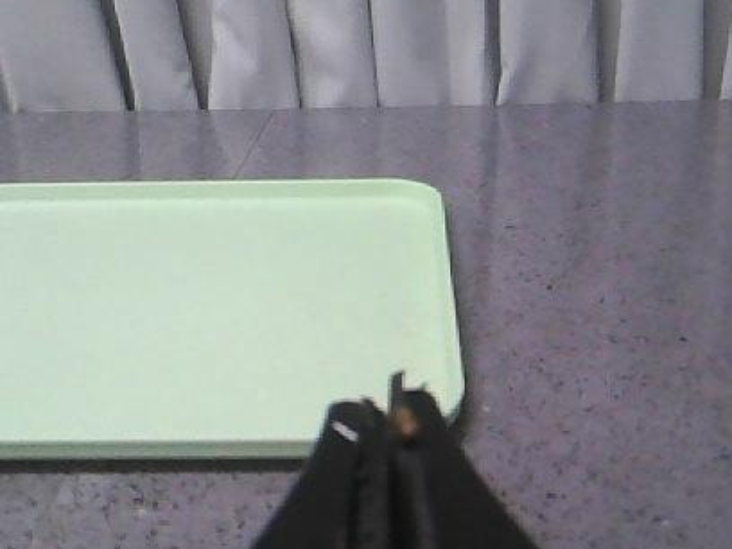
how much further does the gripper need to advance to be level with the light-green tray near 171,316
Approx. 26.3 centimeters.
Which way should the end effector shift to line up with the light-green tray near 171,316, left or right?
Left!
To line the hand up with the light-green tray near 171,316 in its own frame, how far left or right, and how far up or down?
9.4 centimeters to the left, 11.0 centimeters down.
